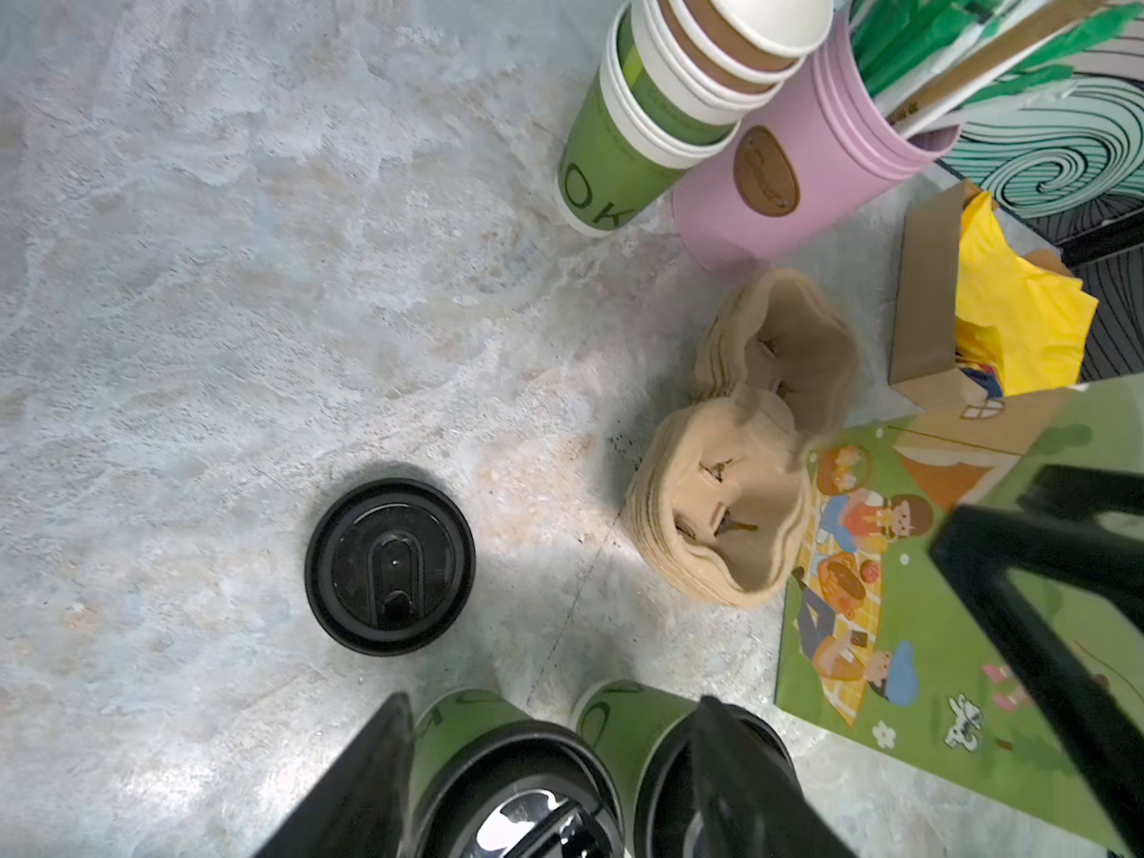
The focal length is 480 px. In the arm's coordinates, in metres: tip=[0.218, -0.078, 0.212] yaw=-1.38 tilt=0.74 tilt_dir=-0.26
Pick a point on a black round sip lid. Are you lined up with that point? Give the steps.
Black round sip lid: at (393, 555)
Spot straight below the gripper: (425, 609)
Gap right in the picture ≈ -0.016 m
Gap up in the picture ≈ 0.026 m
Picture right, in the arm's axes = (cos(yaw), sin(yaw)) = (cos(-1.38), sin(-1.38)) = (0.190, -0.982)
Picture up, in the arm's axes = (-sin(yaw), cos(yaw)) = (0.982, 0.190)
Move = gap right * picture right + gap up * picture up = -0.016 * (0.190, -0.982) + 0.026 * (0.982, 0.190) = (0.022, 0.021) m
Target = tip + move = (0.218, -0.078) + (0.022, 0.021) = (0.240, -0.057) m
Distance to move = sqrt(0.022^2 + 0.021^2) = 0.030 m
Lined up (within 0.02 m)? 0.030 >= 0.02, so no
